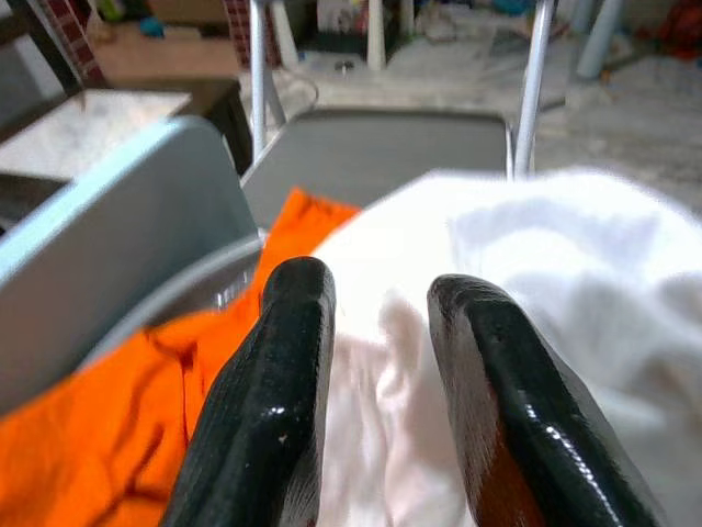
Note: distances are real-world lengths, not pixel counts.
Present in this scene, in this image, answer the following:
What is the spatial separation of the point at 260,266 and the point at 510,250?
154 millimetres

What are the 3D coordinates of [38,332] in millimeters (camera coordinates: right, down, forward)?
(-161, 33, 223)

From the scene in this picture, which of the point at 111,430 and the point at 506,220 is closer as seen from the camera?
the point at 506,220

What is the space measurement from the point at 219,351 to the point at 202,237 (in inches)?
5.73

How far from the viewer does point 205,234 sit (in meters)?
0.34

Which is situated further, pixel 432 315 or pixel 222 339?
pixel 222 339

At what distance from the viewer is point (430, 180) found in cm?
17.6

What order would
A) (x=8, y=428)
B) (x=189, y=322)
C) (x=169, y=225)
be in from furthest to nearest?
(x=169, y=225)
(x=189, y=322)
(x=8, y=428)

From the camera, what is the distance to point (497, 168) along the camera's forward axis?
2.017 ft

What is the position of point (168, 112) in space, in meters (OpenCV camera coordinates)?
(-0.331, -0.274, 0.776)

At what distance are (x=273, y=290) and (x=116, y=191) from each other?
22.9cm

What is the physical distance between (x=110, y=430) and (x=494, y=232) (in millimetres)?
187

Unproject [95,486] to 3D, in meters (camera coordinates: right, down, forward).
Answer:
(-0.110, 0.093, 0.185)

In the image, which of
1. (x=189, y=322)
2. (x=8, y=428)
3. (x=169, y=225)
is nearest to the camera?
(x=8, y=428)

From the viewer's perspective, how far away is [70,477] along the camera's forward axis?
18.4 cm

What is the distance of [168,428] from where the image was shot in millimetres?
205

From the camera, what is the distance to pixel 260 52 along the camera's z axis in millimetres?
686

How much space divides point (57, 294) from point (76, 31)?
1.05m

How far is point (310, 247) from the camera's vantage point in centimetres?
25.7

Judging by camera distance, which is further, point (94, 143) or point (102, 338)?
point (94, 143)

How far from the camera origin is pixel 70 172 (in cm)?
68.3

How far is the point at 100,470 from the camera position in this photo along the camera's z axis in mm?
190

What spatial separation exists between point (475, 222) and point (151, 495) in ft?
0.59
